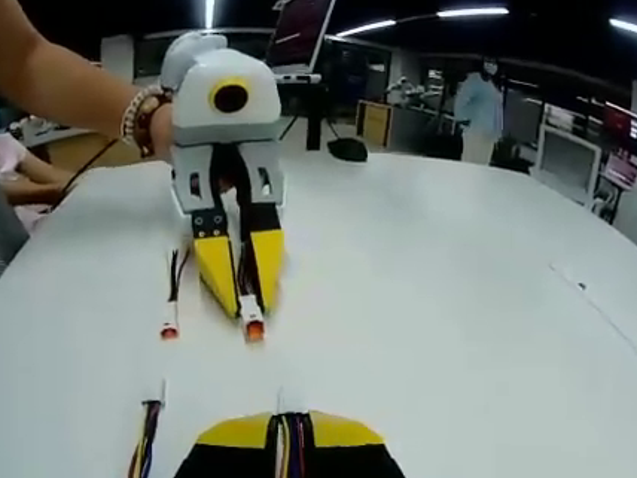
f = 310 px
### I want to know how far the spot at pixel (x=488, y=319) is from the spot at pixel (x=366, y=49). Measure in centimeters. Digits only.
582.4

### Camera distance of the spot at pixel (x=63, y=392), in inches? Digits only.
4.3

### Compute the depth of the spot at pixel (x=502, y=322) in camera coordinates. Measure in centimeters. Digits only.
20.1

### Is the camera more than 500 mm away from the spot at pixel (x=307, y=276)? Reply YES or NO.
NO

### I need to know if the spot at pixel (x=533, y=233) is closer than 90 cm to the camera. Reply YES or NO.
YES

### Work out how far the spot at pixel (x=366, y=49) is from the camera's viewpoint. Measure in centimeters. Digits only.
484.3

